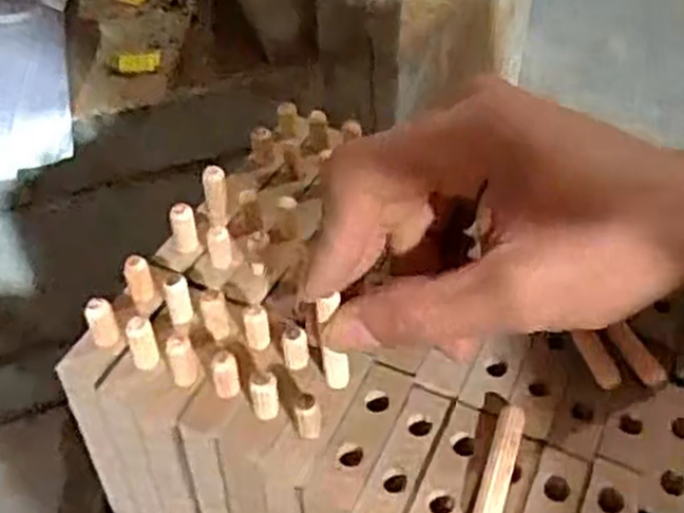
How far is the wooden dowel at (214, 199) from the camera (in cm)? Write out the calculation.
Opposite edges: (213, 165), (219, 225)
Physical span ≈ 2.3 cm
Span in the image = √((219 − 213)² + (225 − 165)²) = 60 px
Focal length ≈ 830 px
Depth = focal length × physical span / span in the image = 830 × 2.3 / 60 = 31.8 cm
